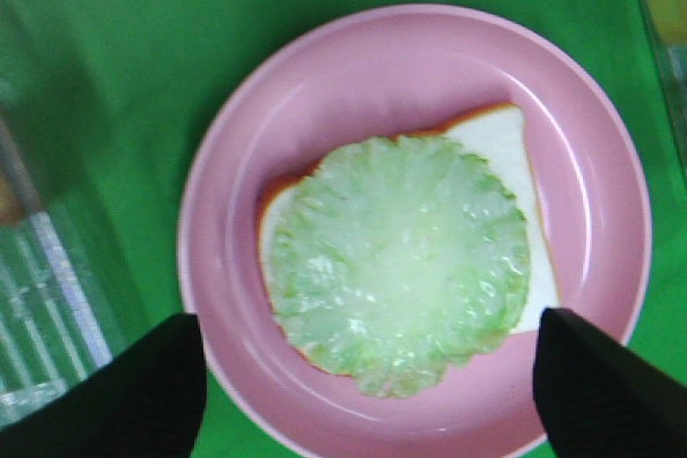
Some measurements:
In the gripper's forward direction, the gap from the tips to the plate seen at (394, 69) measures 15.5 centimetres.
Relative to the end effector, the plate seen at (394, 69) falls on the right.
